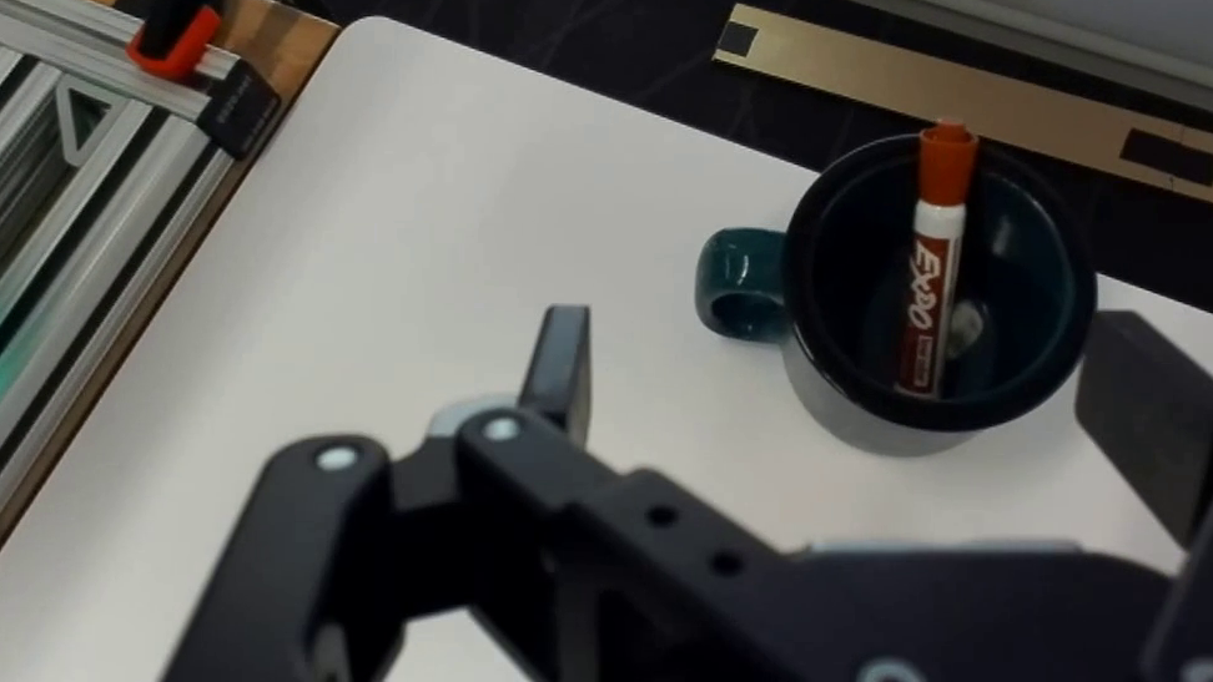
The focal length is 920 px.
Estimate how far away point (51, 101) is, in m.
0.419
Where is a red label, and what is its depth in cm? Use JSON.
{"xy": [929, 262], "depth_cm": 31.8}
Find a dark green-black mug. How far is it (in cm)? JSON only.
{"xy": [800, 287], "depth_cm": 30.6}
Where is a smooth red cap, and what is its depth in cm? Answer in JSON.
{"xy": [950, 144], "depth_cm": 30.1}
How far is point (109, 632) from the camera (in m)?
0.367
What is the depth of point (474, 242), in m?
0.417
